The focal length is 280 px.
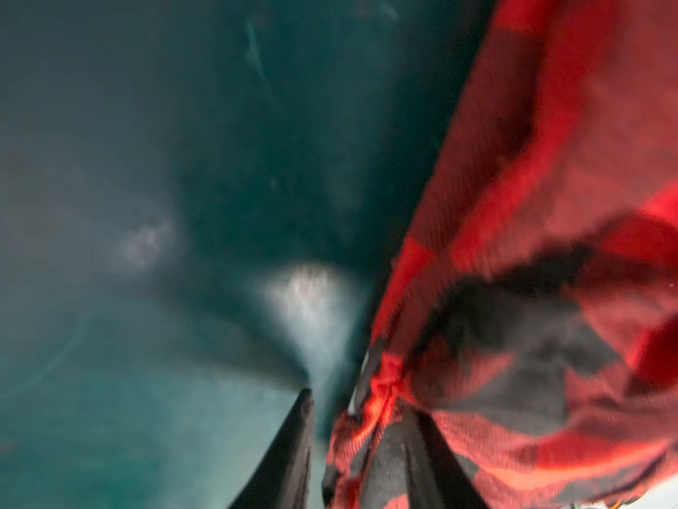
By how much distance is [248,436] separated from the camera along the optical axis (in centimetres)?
11.1

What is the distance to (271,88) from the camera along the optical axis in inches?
1.92

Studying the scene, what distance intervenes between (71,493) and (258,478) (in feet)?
0.289

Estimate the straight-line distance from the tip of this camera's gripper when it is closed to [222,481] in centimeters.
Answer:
7.4

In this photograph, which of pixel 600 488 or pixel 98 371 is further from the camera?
pixel 600 488

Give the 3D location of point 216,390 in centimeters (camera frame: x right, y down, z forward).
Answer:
(-3.7, 3.9, 9.1)

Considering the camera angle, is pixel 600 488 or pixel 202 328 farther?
pixel 600 488

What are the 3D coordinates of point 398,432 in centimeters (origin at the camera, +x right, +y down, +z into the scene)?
(2.0, 5.6, 9.5)

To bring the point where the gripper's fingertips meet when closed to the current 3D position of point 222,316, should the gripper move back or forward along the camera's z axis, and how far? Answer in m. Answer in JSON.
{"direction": "back", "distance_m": 0.020}

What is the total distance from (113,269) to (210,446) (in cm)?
7.8

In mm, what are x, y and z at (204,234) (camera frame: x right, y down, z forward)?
(-28, -4, 61)

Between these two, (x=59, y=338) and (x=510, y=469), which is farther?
(x=510, y=469)

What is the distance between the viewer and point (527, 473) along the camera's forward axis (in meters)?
0.092

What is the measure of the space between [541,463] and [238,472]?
0.116 m

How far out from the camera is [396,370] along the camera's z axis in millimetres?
83

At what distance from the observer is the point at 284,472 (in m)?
0.065

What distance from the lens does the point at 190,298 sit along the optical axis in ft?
0.229

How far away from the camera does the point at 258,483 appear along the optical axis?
63 mm

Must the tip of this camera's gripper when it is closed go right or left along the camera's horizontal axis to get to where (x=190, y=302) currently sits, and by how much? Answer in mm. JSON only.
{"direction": "left", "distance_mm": 41}

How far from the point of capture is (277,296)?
75 mm

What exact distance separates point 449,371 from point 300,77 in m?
0.071

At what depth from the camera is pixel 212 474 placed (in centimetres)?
12.0

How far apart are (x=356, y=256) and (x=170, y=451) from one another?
3.71 inches

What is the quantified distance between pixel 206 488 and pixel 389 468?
0.079 meters

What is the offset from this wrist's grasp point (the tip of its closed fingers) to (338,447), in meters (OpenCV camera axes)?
(-0.006, 0.018, 0.012)
